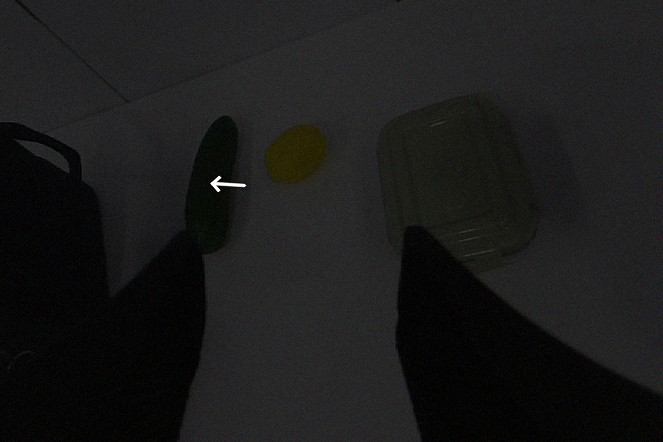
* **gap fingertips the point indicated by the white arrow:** 43.6 cm
